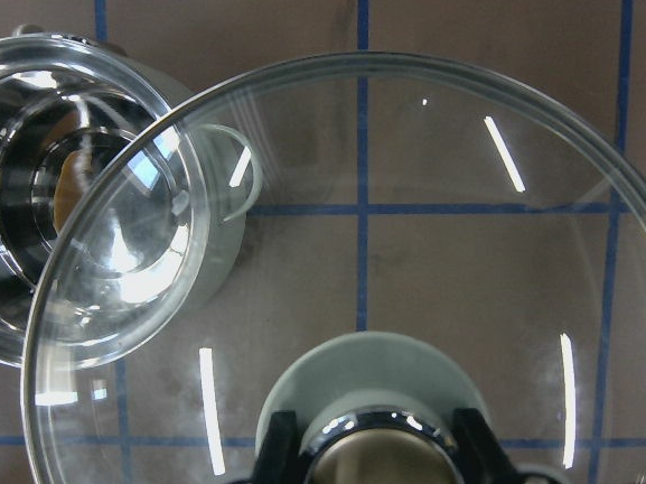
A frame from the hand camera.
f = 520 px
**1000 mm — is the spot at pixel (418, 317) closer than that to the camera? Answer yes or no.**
Yes.

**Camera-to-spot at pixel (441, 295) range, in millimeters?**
494 mm.

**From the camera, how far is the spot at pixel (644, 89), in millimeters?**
460 mm.

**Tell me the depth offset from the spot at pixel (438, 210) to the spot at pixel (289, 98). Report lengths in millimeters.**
-325 mm.

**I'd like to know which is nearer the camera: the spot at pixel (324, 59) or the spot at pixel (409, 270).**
The spot at pixel (324, 59).

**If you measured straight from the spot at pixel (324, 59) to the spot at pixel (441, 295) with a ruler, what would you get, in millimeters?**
387 mm.

